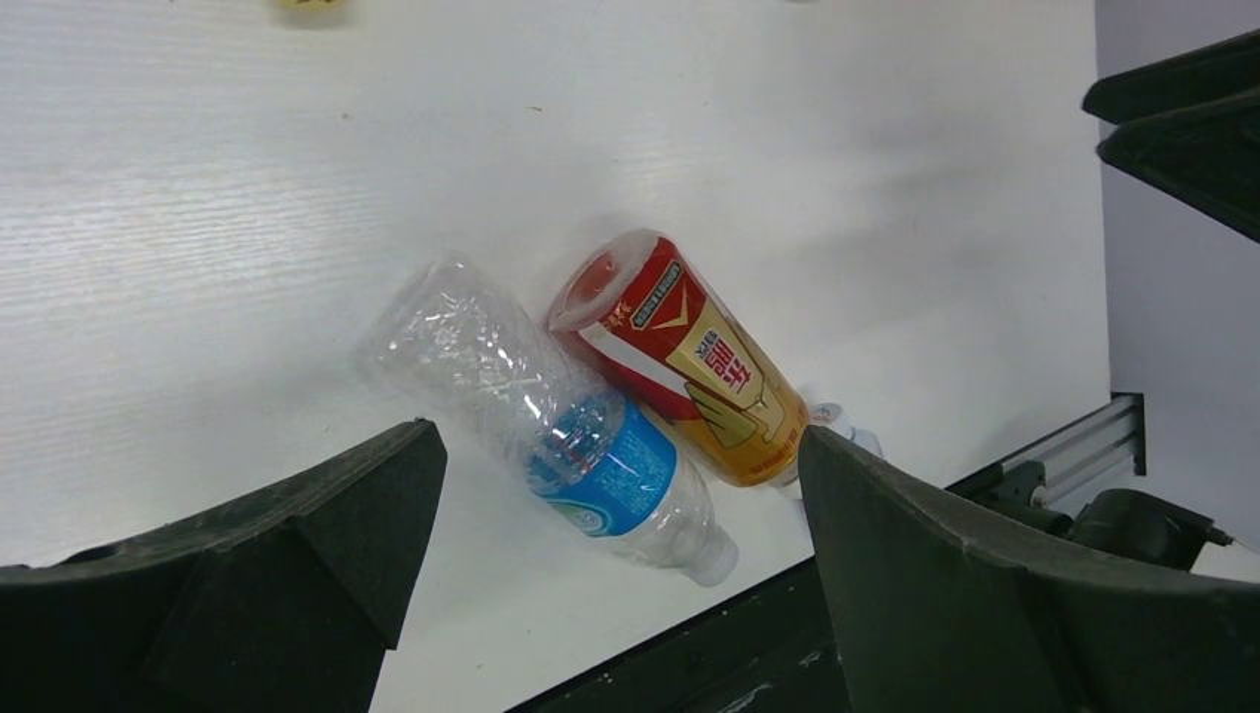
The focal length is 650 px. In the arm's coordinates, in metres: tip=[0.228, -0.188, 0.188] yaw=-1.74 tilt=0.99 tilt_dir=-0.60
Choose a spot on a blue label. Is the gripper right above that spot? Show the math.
Blue label: at (609, 501)
Where the gripper would land: (431, 390)
Gap right in the image ≈ 0.065 m
Gap up in the image ≈ -0.049 m
Image right, in the arm's axes = (cos(yaw), sin(yaw)) = (cos(-1.74), sin(-1.74)) = (-0.168, -0.986)
Image up, in the arm's axes = (-sin(yaw), cos(yaw)) = (0.986, -0.168)
Move = gap right × image right + gap up × image up = 0.065 × (-0.168, -0.986) + (-0.049) × (0.986, -0.168) = (-0.059, -0.056) m
Target = tip + move = (0.228, -0.188) + (-0.059, -0.056) = (0.169, -0.244) m
Distance to move = √((-0.059)² + (-0.056)²) = 0.081 m
Lined up (within 0.02 m)? 0.081 ≥ 0.02, so no
